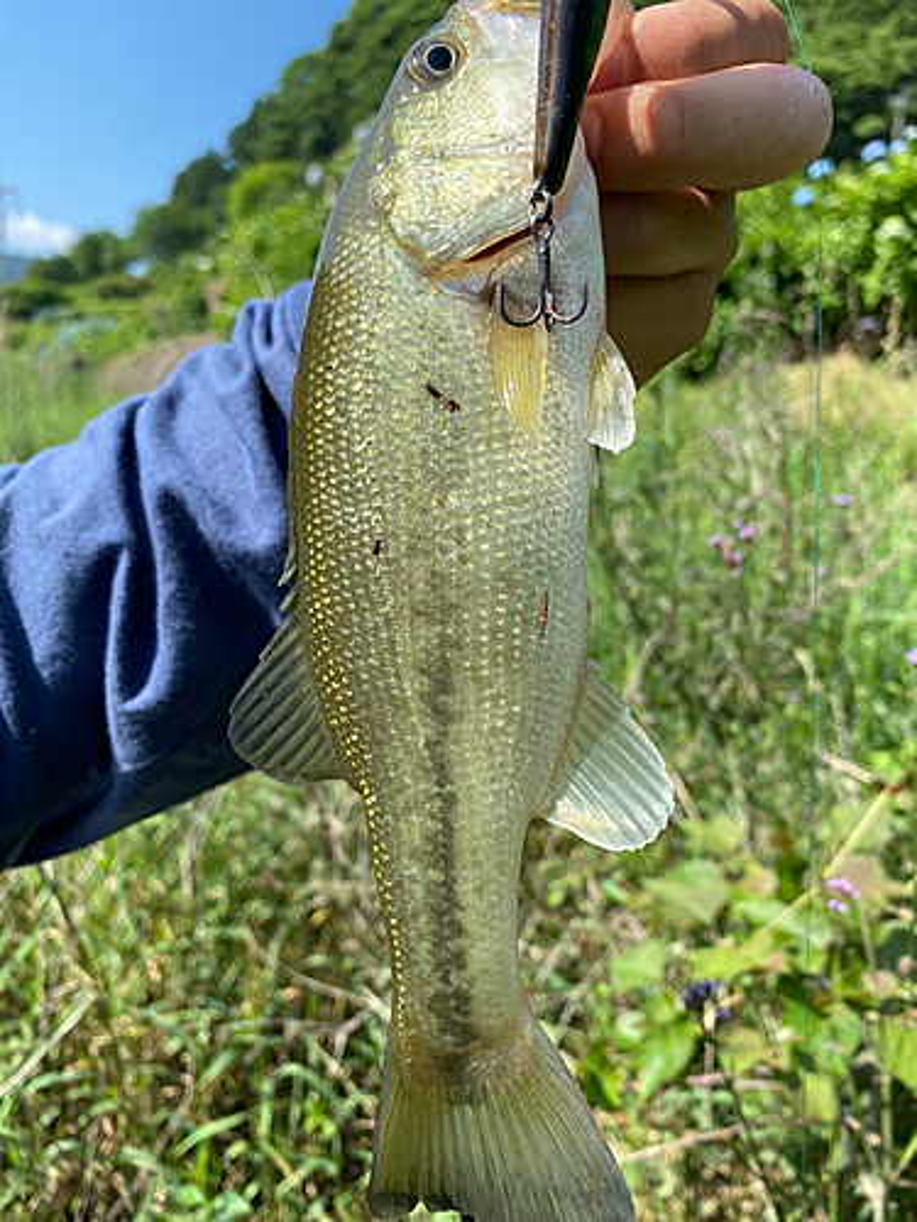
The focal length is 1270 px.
Q1. What's the span of the treble hook along its longest direction (metres)?
A1. 0.029

Q2. How wide do my fingers need to spread to hold the treble hook (metres)?
A2. 0.018

